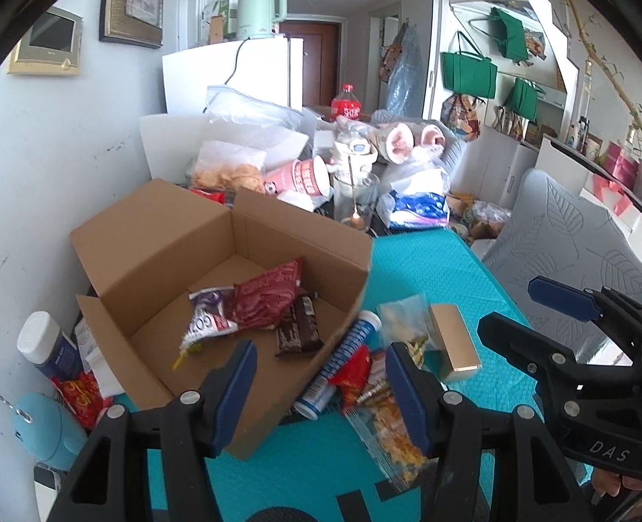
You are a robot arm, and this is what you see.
The surface at (435, 86) and the surface at (386, 453) are 81.1 in apart.
The surface at (188, 165) and the surface at (447, 68) are 71.9 in apart.
The surface at (391, 198) and the surface at (147, 349) are 19.6 in apart.
For the surface at (435, 86) versus the surface at (391, 198), the deeper object is the surface at (435, 86).
In this image, the depth of the surface at (188, 165) is roughly 19.6 in.
Relative to the camera, the surface at (447, 68) sits at a depth of 52.5 in.
Along the camera's viewing axis, the surface at (386, 453) is 7.9 in out.
